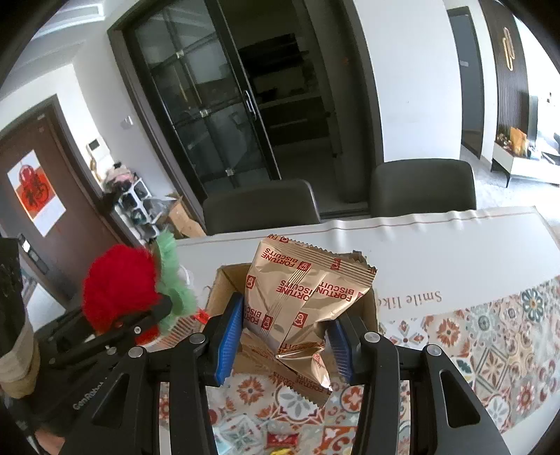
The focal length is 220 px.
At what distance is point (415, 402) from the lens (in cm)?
5.2

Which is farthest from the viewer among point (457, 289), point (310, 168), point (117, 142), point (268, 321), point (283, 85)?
point (283, 85)

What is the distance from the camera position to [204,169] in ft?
5.123

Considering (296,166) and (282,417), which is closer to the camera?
(282,417)

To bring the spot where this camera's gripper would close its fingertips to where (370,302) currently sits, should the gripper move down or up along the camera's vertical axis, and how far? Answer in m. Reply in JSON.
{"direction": "down", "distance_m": 0.040}

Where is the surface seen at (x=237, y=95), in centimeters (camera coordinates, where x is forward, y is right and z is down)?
(112.0, -29.3, -92.6)

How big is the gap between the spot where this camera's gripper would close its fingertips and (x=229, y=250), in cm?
51.4

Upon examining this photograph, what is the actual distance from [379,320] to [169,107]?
1.732 meters

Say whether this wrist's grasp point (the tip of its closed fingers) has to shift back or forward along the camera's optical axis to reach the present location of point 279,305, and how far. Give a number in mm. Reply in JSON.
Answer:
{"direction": "back", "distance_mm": 32}

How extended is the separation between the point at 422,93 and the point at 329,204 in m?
1.195

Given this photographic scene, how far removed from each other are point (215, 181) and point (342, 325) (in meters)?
1.731

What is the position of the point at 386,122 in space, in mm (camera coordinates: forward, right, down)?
(1017, 599, -690)

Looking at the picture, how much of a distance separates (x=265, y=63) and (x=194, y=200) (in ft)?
7.806

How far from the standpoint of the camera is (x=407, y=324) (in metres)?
0.329

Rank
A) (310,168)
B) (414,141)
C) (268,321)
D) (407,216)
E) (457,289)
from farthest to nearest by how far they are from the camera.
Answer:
(310,168), (414,141), (407,216), (457,289), (268,321)

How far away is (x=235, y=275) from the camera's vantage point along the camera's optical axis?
0.354m

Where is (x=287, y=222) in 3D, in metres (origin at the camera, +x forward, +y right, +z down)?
(0.620, 0.013, -0.053)

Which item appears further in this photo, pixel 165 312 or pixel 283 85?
pixel 283 85

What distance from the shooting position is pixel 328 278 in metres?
0.100

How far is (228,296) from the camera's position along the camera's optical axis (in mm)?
358

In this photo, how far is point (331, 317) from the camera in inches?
3.50

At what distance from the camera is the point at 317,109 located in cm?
258.8

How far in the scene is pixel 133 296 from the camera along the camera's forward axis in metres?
0.113

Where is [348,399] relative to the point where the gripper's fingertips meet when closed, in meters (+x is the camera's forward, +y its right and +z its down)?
(0.140, 0.104, 0.221)

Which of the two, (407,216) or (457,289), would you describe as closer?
(457,289)

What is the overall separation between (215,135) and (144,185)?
2.599 ft

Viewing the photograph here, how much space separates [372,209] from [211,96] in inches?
49.63
